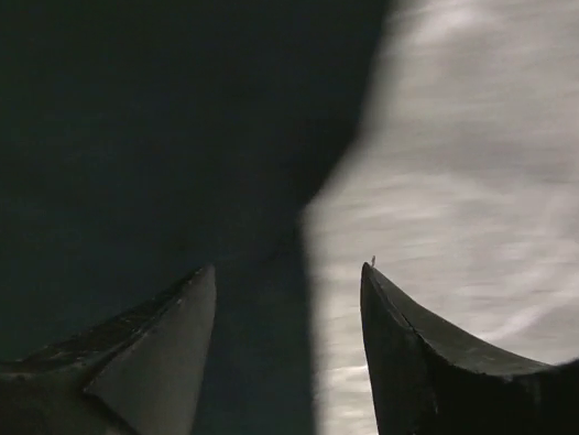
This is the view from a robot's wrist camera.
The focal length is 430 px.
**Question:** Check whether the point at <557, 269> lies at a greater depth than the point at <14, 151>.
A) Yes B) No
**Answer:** A

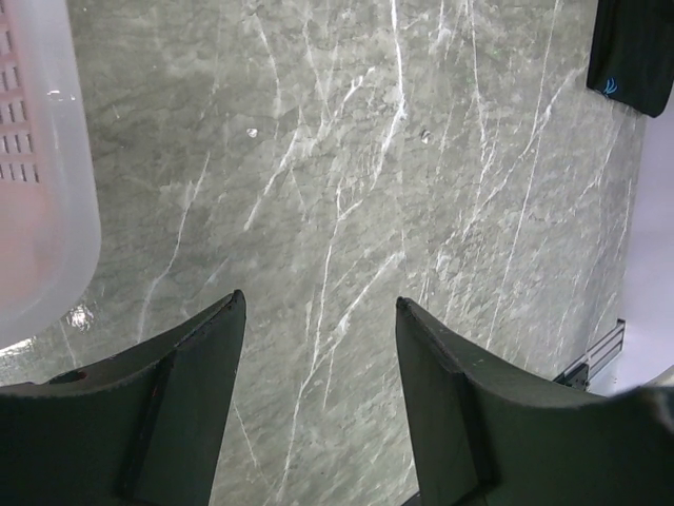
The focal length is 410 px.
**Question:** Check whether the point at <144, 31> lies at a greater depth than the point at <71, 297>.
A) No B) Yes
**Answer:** B

